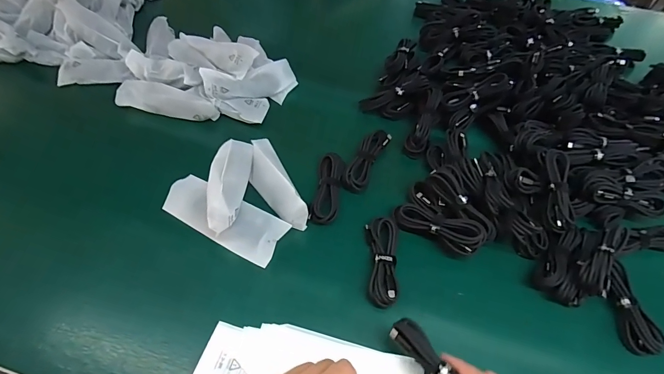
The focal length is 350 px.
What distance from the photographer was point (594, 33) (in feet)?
2.384

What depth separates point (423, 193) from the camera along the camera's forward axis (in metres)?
0.486

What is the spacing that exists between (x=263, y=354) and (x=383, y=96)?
414 mm

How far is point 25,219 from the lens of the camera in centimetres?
68.4

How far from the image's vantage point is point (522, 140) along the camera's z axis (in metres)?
0.489

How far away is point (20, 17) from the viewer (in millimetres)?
616

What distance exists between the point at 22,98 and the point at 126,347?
59.9cm

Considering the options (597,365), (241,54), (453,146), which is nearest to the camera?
(597,365)

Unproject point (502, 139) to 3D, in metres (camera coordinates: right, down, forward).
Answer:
(0.263, -0.074, 0.551)

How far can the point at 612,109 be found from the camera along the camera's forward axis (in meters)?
0.554

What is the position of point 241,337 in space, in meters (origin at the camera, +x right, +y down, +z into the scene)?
(-0.096, 0.159, 0.372)

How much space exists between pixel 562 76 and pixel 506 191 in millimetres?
298

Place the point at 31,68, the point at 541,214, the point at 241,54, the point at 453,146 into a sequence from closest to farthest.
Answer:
the point at 541,214, the point at 453,146, the point at 241,54, the point at 31,68

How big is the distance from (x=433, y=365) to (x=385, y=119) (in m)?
0.378

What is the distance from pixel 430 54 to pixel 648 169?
0.375 metres

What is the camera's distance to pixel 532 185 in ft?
1.534

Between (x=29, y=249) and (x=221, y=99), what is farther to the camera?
(x=29, y=249)

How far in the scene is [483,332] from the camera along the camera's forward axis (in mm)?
407

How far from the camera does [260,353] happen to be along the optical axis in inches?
14.35

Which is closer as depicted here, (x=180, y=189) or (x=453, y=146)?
(x=180, y=189)

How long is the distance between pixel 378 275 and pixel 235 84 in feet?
1.191

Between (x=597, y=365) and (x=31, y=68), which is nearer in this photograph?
(x=597, y=365)

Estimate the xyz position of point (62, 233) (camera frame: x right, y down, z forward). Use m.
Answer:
(-0.570, 0.098, 0.741)
